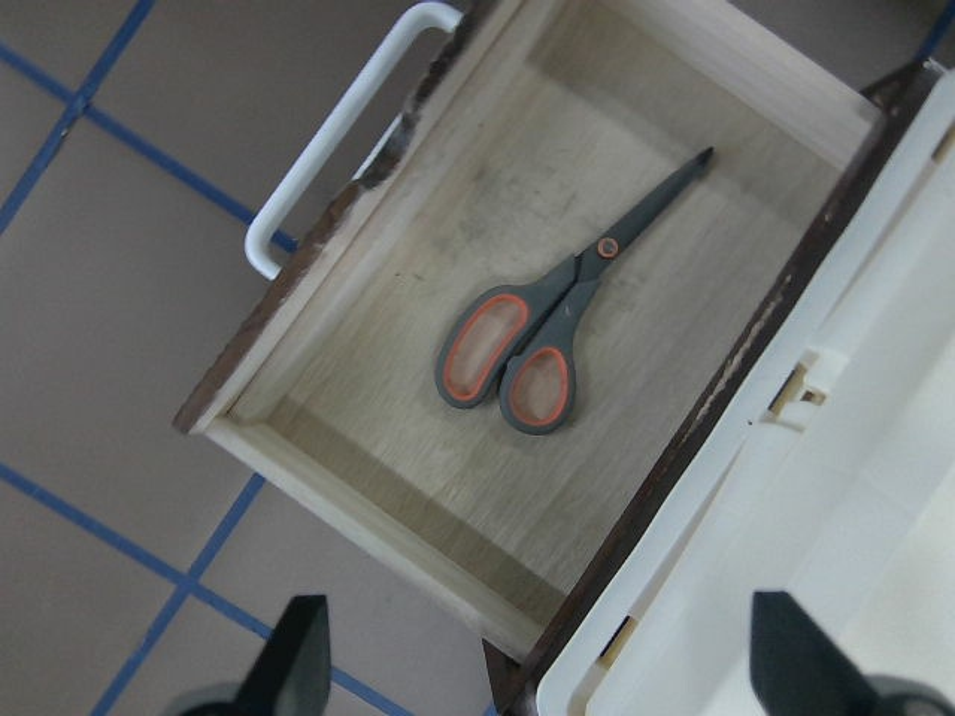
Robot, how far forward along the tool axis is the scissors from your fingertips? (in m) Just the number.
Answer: 0.220
